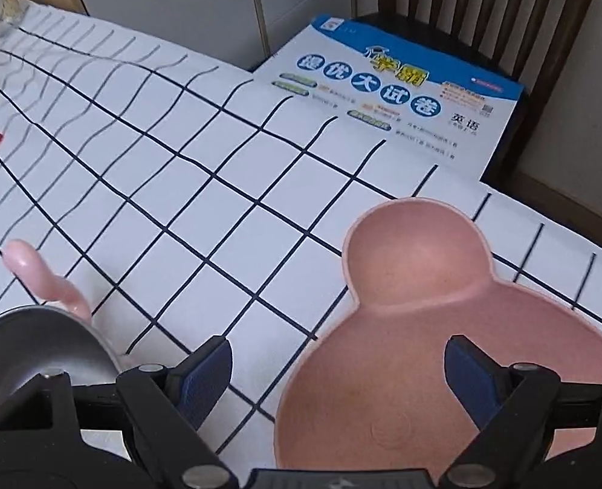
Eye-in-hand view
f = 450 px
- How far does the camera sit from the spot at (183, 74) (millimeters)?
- 333 millimeters
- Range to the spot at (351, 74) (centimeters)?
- 70.8 centimeters
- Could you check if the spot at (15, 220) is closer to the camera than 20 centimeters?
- No
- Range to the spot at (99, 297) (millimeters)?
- 255 millimeters
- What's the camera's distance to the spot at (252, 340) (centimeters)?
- 23.2 centimeters
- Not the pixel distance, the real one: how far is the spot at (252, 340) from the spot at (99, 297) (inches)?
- 4.0 inches
